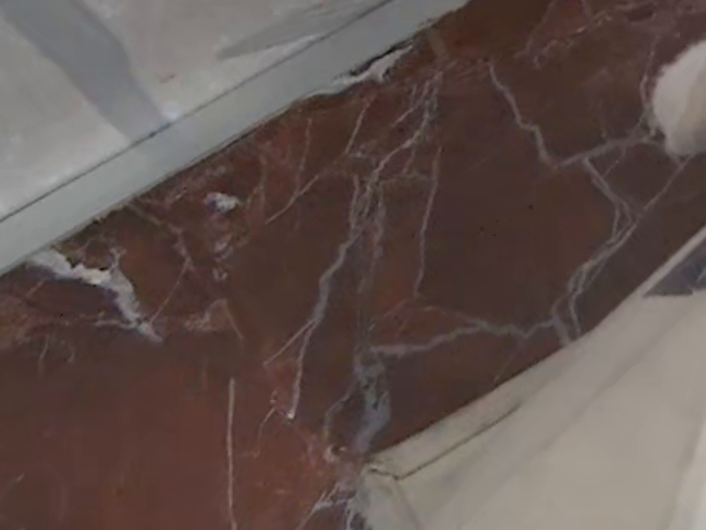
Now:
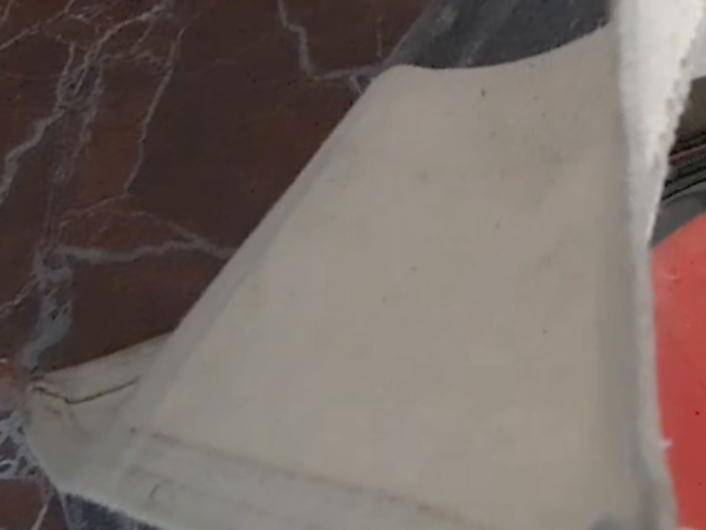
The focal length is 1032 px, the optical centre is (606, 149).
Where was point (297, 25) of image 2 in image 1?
[532, 124]
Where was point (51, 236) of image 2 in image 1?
[364, 340]
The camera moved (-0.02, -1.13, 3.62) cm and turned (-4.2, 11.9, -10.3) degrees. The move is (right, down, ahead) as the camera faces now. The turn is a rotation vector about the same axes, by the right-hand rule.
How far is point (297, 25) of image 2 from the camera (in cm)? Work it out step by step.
Same point in image 1: (532, 124)
Lens distortion: small, but non-square pixels can throw off triangulation
Estimated depth ≈ 38.5 cm
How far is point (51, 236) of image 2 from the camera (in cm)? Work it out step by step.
Same point in image 1: (364, 340)
Lens distortion: small, but non-square pixels can throw off triangulation
Estimated depth ≈ 34.4 cm
